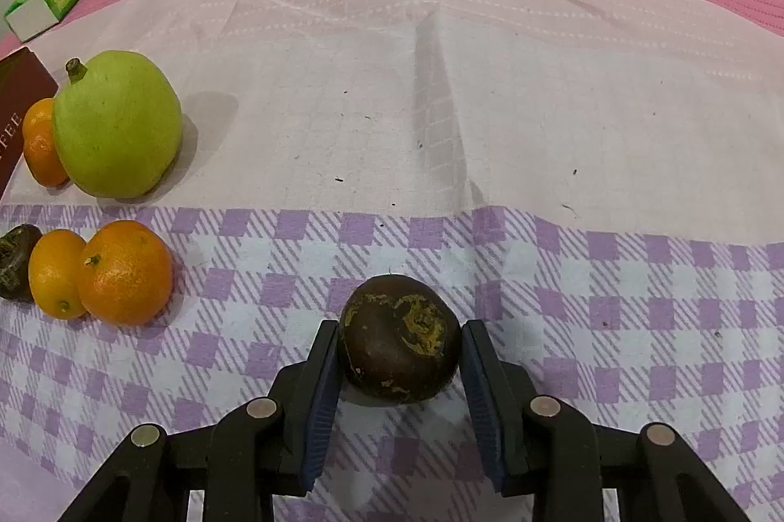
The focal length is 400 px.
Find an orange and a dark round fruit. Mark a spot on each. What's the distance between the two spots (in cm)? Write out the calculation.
Orange: pixel (124, 281), depth: about 11.0 cm
Dark round fruit: pixel (397, 330), depth: about 10.3 cm
Gap across the image: about 9.2 cm
Depth gap = 11.0 - 10.3 = 0.7 cm
Total distance = sqrt(gap across the image^2 + depth gap^2) = sqrt(9.2^2 + 0.7^2) = 9.2 cm
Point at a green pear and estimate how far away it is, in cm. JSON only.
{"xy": [117, 111], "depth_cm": 12.2}
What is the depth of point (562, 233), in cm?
13.7
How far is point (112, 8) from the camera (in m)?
0.27
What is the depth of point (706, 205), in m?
0.14
